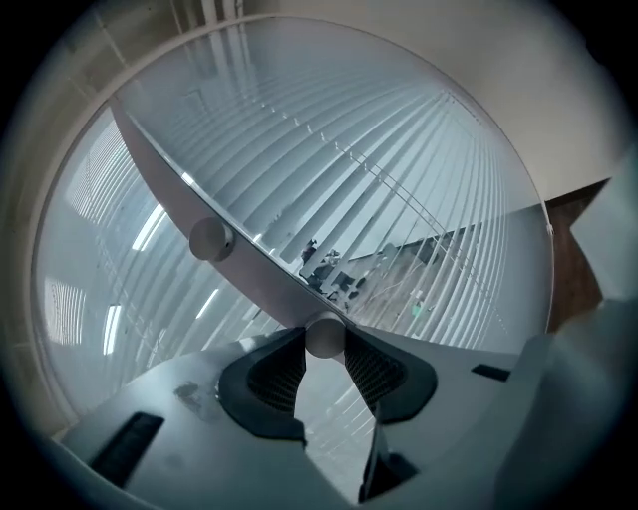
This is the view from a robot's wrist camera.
**What's the length of the vector from the point at (185, 309) to the point at (278, 151)? Answer in cm. Roughly is fine. Return JSON.**
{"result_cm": 20}

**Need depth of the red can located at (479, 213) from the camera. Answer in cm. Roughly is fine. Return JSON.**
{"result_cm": null}

**Locate a small round knob and estimate the distance from the camera (cm). Return JSON.**
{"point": [324, 335], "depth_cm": 10}

**i need the depth for the point at (374, 127)
Answer in cm. Roughly is fine. Return JSON.**
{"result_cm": 18}

